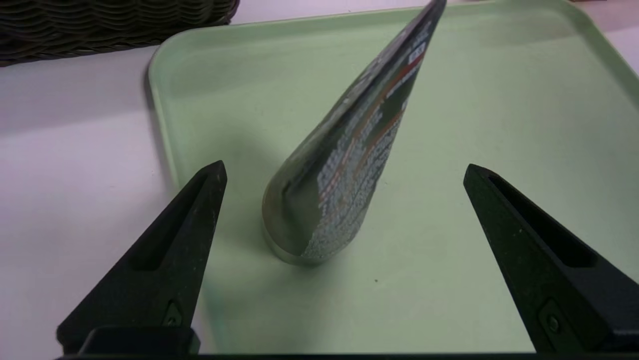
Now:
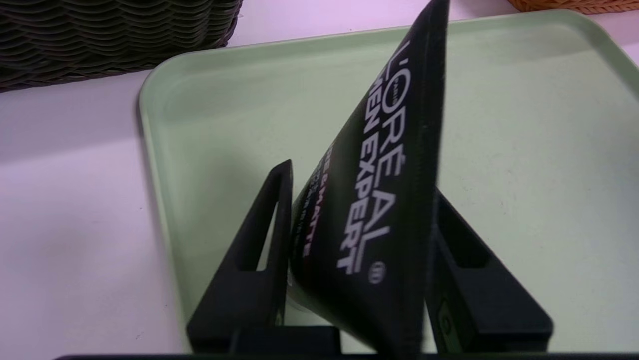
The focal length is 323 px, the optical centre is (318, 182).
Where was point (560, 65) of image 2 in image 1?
[547, 49]
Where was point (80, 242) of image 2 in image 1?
[96, 206]
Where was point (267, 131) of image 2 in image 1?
[271, 105]
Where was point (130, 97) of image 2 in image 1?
[138, 71]
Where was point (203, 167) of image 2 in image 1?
[211, 138]
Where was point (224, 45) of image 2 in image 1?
[228, 22]
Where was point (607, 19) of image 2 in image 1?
[592, 6]
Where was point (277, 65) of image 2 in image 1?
[279, 43]
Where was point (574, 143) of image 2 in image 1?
[557, 122]
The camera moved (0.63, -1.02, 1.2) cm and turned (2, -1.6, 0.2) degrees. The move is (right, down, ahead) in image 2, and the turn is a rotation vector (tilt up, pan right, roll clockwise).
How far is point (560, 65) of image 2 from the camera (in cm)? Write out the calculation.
Same point in image 1: (547, 49)
Lens distortion: small
With the camera's turn undone = (547, 49) rotated by (-2, 1.6, -0.2) degrees = (557, 59)
Shift in y = 59 - 65 = -6 px, too small to triangulate
Estimated depth ≈ 26.9 cm
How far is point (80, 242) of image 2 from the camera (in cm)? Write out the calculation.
Same point in image 1: (96, 206)
Lens distortion: small
With the camera's turn undone = (96, 206) rotated by (-2, 1.6, -0.2) degrees = (108, 218)
Shift in x = 108 - 80 = 28 px
Pixels from centre = 108 - 318 = -210 px
Depth = (focal length × move right - pixels from centre × move ahead) / shift = (323 × 0.63 - (-210) × 1.2) / 28 = (203.49 - (-252)) / 28 = 455.49 / 28 = 16.3 cm
